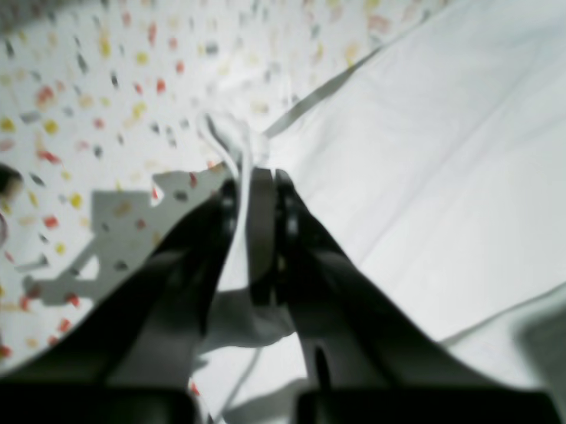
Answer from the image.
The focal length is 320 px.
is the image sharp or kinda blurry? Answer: Fairly blurry and low-res
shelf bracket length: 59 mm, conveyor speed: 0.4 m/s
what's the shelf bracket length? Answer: 59 mm
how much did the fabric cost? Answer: Can't tell from a photo
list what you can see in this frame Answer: A white cloth, a speckled multicolor surface under it, and a dark gripper at the bottom.
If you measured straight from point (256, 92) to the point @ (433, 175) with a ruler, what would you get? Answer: The distance is about 0.158 meters.
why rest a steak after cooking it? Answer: Resting lets the juices settle so less runs out when you slice it.
